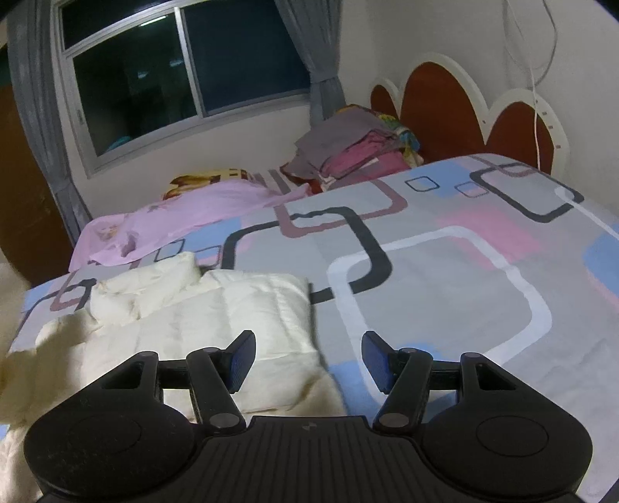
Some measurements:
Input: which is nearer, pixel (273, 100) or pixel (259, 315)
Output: pixel (259, 315)
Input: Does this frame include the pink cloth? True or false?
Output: True.
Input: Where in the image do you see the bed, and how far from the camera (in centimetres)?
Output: (444, 279), 36.1 centimeters
